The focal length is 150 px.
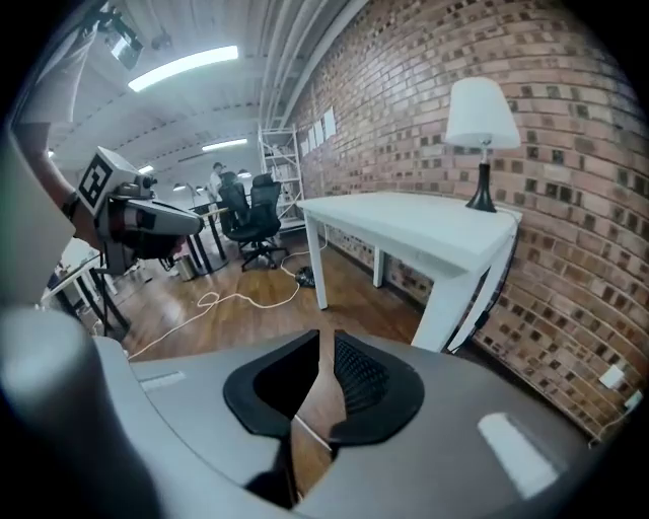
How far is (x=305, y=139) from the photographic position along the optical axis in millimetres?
1941

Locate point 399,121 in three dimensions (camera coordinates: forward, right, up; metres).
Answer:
(0.668, 0.418, 0.779)

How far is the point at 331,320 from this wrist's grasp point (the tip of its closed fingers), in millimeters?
944

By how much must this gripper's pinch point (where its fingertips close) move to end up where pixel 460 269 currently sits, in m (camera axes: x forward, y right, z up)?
(0.047, 0.173, 0.036)

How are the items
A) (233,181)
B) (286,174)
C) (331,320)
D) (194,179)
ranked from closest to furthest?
(331,320)
(233,181)
(286,174)
(194,179)

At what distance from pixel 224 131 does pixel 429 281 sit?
5527mm

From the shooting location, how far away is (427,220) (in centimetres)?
22.5

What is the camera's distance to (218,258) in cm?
210.3

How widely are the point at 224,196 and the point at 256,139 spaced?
147.69 inches

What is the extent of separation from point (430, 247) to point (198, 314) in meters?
1.60

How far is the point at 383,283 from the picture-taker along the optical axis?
4.029ft

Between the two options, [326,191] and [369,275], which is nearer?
[369,275]

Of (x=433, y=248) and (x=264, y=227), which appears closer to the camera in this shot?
(x=433, y=248)

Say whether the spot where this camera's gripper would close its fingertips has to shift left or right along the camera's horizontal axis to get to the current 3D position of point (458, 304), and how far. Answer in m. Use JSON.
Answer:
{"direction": "right", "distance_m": 0.183}

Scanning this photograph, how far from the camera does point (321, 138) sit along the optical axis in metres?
1.52

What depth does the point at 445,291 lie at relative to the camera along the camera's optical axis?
180mm

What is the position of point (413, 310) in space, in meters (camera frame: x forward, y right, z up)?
(0.952, 0.602, -0.386)

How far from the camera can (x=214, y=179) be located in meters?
2.45

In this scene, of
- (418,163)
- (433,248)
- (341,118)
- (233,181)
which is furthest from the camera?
(233,181)

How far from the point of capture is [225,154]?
4.02 meters

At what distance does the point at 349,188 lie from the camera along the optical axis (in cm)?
135.0

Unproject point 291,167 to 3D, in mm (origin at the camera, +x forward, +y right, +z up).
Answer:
(2732, -691, 1721)

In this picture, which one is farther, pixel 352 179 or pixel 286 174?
pixel 286 174

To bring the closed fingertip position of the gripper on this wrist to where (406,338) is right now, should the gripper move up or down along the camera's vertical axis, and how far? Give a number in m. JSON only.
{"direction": "down", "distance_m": 0.432}

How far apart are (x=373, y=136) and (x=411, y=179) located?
0.45 m

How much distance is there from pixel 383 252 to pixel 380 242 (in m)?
0.88

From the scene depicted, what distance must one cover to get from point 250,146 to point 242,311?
558.5 centimetres
